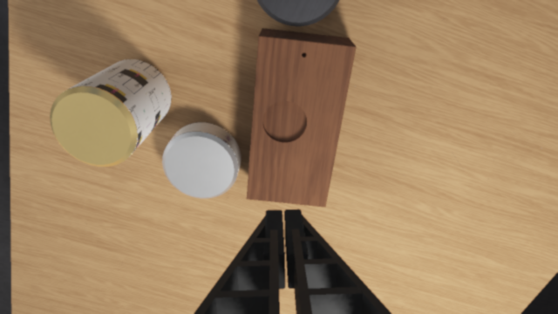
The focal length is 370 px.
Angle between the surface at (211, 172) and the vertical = 90°
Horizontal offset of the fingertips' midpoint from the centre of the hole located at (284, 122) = 4 centimeters
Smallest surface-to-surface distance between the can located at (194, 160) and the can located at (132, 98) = 2 centimeters
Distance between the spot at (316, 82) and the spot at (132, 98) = 17 centimeters
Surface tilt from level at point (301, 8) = 0°
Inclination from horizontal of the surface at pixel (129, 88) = 90°
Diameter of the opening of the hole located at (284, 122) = 4 centimeters
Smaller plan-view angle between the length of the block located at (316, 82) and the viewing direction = 2°
